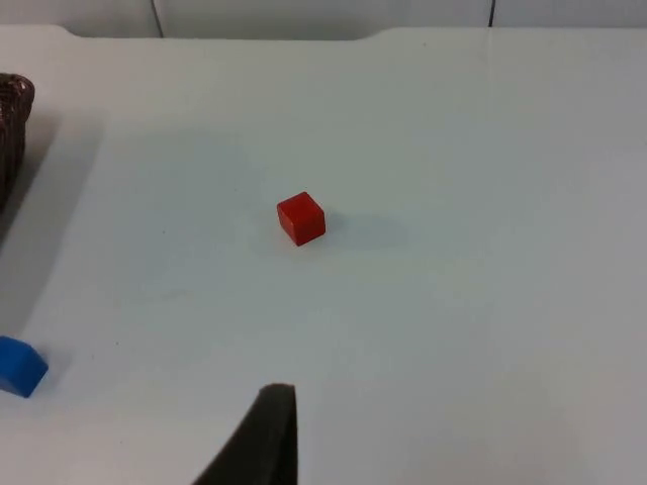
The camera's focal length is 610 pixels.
**Question:** Any idea how wide the small red block at x=300, y=218 is?
**Answer:** ~38 millimeters.

**Question:** Where along the depth axis is the small red block at x=300, y=218, counting from the camera?
**Answer:** ~499 millimeters.

